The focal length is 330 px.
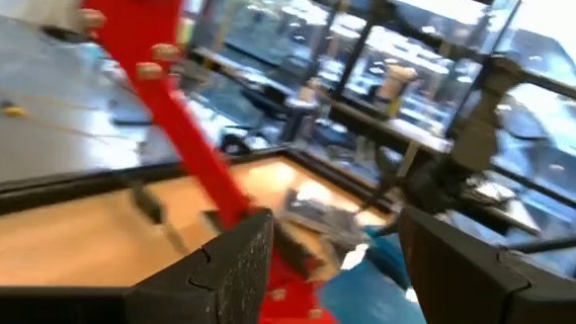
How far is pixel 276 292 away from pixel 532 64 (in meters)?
3.252

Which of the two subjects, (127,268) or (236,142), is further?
(236,142)

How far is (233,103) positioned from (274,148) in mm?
3059

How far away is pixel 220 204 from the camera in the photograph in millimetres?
228

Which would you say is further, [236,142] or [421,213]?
[236,142]

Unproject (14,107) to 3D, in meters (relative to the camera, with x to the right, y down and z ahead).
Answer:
(-1.962, -0.389, 2.412)

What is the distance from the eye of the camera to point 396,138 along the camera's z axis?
1063 millimetres

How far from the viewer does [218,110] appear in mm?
3863

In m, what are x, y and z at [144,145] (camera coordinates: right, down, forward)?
(-1.165, -0.135, 2.702)

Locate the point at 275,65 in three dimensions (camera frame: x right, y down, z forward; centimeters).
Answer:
(-13.2, -107.6, 366.4)

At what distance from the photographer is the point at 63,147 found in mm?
2203

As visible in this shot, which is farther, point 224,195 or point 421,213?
point 224,195

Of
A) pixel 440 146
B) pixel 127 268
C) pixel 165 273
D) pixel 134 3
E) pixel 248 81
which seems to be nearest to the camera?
pixel 165 273

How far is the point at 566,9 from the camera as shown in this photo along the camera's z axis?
2.452 meters

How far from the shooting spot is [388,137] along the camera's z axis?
1.075 meters

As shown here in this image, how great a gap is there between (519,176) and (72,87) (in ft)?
13.999

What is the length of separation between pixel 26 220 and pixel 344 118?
96.1 centimetres

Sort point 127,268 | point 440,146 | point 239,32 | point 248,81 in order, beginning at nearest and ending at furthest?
point 127,268, point 440,146, point 248,81, point 239,32

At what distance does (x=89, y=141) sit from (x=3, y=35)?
2411 millimetres

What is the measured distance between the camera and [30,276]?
278 millimetres

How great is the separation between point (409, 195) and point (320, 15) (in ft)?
10.923

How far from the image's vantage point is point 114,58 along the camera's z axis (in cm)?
18.8

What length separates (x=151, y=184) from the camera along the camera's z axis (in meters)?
0.485
